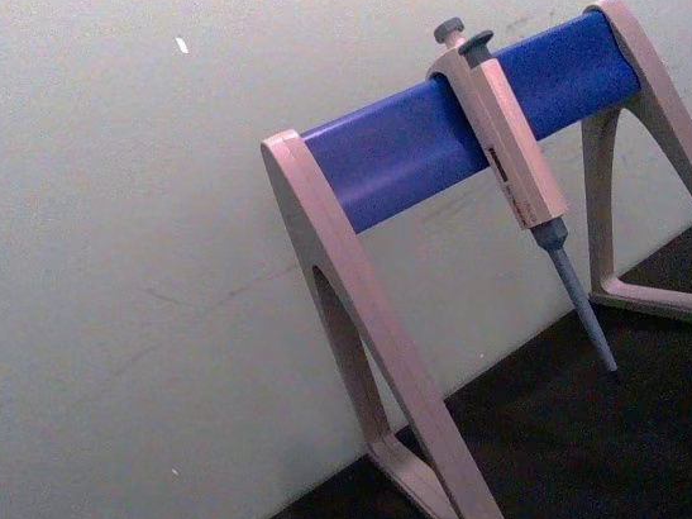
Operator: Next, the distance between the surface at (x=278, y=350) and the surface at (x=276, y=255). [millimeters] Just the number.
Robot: 75
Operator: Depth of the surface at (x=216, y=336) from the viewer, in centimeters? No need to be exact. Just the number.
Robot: 37
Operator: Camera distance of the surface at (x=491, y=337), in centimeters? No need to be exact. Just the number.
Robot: 45
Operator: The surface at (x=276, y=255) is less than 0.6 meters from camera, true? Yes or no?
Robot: Yes.
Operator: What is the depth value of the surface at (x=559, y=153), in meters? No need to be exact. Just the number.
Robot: 0.45
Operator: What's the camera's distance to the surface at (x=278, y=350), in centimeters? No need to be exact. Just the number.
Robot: 39
